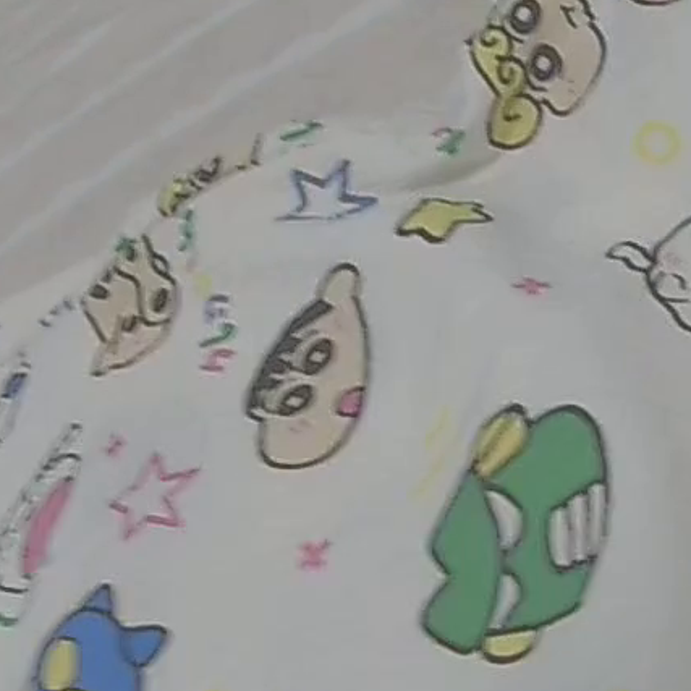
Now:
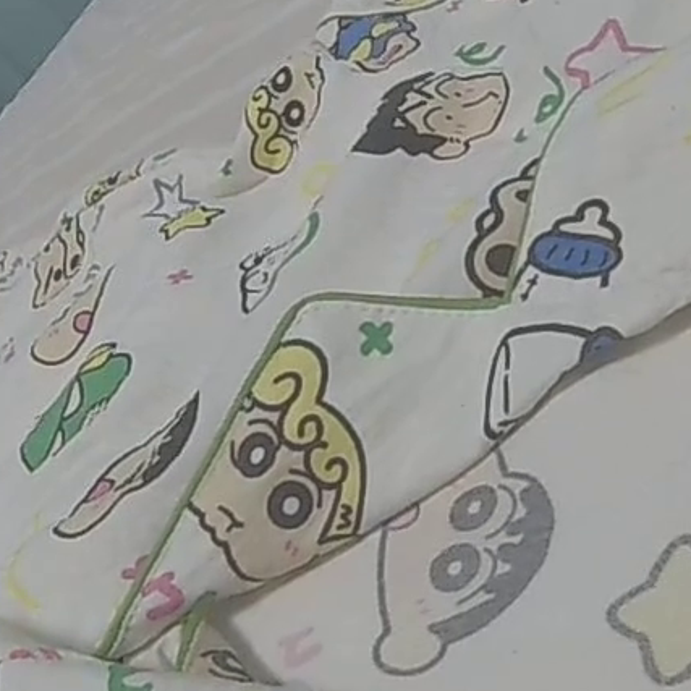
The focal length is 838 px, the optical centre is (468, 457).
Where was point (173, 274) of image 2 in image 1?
[517, 284]
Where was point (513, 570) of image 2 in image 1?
out of view
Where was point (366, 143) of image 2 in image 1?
out of view
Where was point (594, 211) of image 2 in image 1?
out of view
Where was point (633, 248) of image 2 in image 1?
out of view
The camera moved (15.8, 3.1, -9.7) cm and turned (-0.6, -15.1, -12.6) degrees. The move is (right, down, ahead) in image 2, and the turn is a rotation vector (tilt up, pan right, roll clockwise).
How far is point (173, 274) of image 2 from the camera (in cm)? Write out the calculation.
Same point in image 1: (517, 284)
Lens distortion: too large to triangulate
Estimated depth ≈ 26.5 cm
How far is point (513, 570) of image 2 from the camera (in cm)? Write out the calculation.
Same point in image 1: out of view, so can't triangulate
Estimated depth ≈ 13.8 cm
